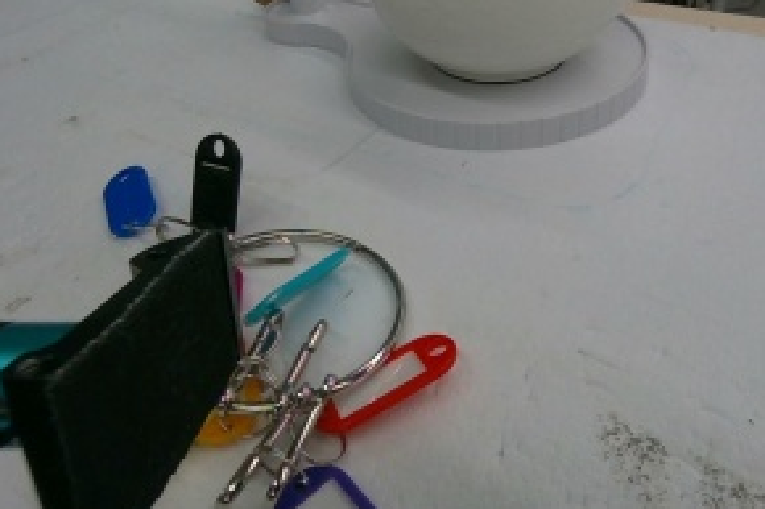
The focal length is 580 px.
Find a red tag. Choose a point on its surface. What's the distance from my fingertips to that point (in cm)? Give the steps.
Where the fingertips would meet: at (493, 259), depth ≈ 11.2 cm
Red tag: at (431, 352), depth ≈ 18.3 cm
Ahead = object depth - fingertip depth = 18.3 - 11.2 = 7.1 cm
Right of the fingertips ≈ -1.4 cm
Down from the fingertips ≈ 3.4 cm
Total distance = √(ahead² + right² + down²) = √(7.1² + (-1.4)² + 3.4²) = 8.0 cm
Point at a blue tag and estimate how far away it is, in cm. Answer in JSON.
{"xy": [127, 193], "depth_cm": 25.2}
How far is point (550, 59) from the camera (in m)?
0.268
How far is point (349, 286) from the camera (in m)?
0.212
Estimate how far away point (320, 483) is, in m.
0.156
